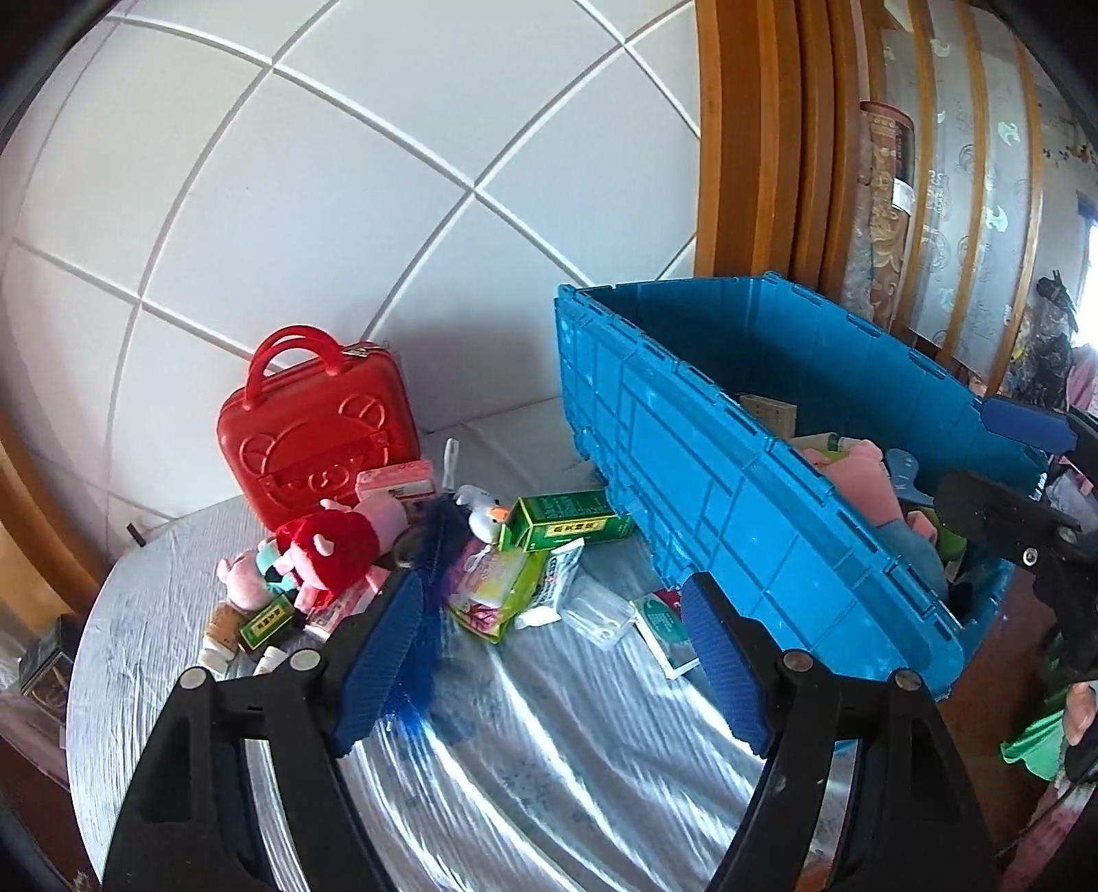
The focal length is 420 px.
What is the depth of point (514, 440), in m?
0.756
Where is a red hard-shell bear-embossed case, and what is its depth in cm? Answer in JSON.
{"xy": [320, 433], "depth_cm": 52.0}
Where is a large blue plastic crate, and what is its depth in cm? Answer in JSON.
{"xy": [721, 495], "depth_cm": 29.6}
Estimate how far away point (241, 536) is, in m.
0.591
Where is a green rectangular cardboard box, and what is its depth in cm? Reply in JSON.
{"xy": [567, 522], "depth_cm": 51.1}
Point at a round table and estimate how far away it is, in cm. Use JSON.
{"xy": [550, 769], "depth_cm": 34.3}
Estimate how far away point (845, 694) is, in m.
0.059
